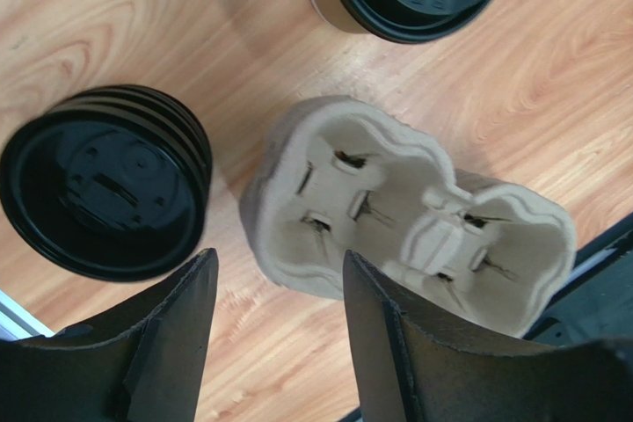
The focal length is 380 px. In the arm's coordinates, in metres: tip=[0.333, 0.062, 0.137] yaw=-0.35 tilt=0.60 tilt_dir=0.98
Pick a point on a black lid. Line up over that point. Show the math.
Black lid: at (105, 171)
Where the gripper would land: (267, 225)
Error right in the picture ~ -0.074 m
Error up in the picture ~ 0.028 m
Picture right, in the arm's axes = (cos(yaw), sin(yaw)) = (cos(-0.35), sin(-0.35)) = (0.939, -0.343)
Picture up, in the arm's axes = (-sin(yaw), cos(yaw)) = (0.343, 0.939)
Move = error right * picture right + error up * picture up = -0.074 * (0.939, -0.343) + 0.028 * (0.343, 0.939) = (-0.060, 0.052) m
Goal = tip + move = (0.333, 0.062) + (-0.060, 0.052) = (0.273, 0.114) m
Distance to move = sqrt((-0.060)**2 + 0.052**2) = 0.079 m
Lined up before moving (within 0.02 m)? 0.079 >= 0.02, so no
